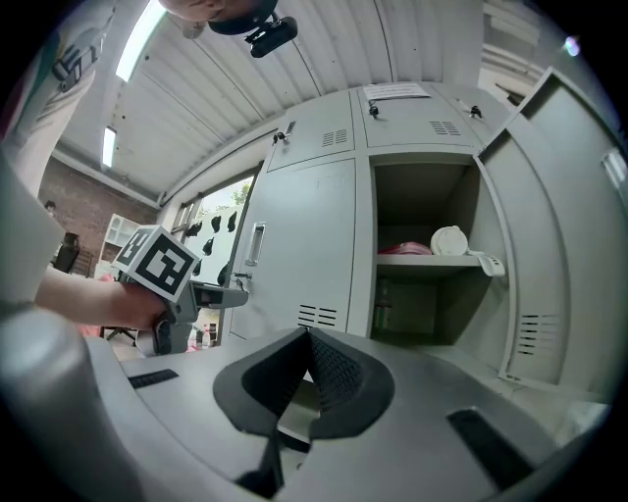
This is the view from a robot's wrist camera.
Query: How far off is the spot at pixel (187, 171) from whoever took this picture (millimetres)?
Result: It's roughly 2052 millimetres from the lens.
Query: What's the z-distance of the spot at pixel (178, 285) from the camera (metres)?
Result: The camera is 0.132 metres from the spot at pixel (178, 285).
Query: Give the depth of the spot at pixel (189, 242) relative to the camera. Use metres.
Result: Close to 2.002 metres.
